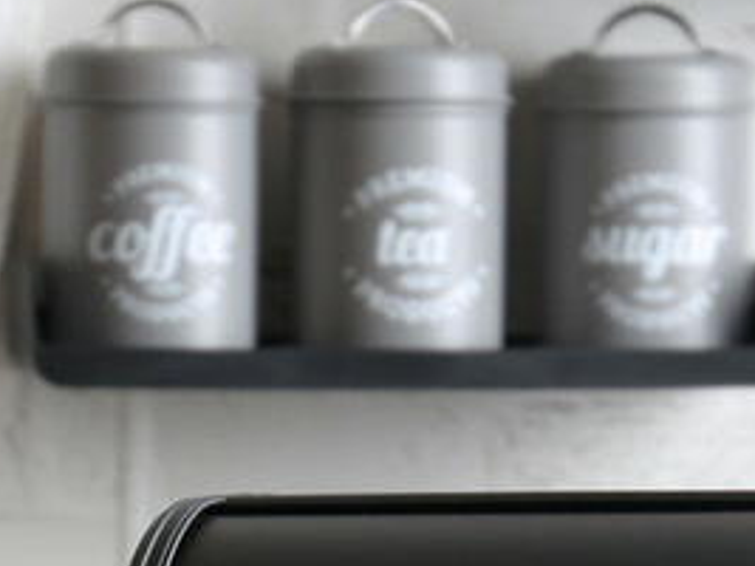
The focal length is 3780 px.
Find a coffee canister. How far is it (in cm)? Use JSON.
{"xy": [151, 191], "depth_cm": 202.6}
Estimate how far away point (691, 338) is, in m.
2.068
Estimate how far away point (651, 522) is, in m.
1.451
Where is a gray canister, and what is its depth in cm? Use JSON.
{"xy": [400, 191], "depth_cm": 203.2}
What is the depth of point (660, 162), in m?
2.056
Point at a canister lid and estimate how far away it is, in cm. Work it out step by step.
Location: (151, 69)
Opposite edges: (46, 69), (255, 69)
Span in pixels = 255 − 46 = 209 px
Physical span ≈ 11.2 cm
Distance from the camera = focal length × physical span ÷ span in pixels = 3780 × 11.2 ÷ 209 = 202.6 cm
